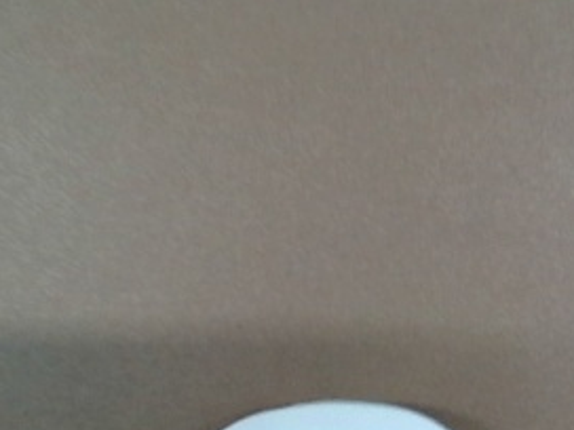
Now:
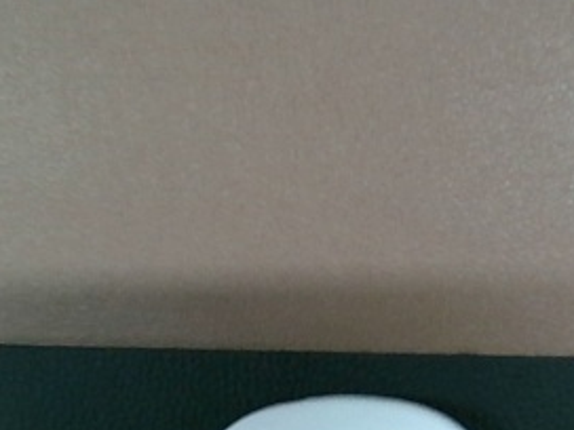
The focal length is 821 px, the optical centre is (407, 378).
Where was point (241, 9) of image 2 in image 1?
out of view
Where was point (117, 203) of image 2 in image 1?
out of view
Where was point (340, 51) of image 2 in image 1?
out of view
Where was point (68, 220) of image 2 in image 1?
out of view
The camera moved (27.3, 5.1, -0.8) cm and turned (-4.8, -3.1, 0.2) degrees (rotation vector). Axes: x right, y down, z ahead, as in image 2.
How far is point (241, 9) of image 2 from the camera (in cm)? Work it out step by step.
Same point in image 1: out of view, so can't triangulate
Estimated depth ≈ 14.0 cm
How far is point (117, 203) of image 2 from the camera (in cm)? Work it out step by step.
Same point in image 1: out of view, so can't triangulate
Estimated depth ≈ 14.8 cm
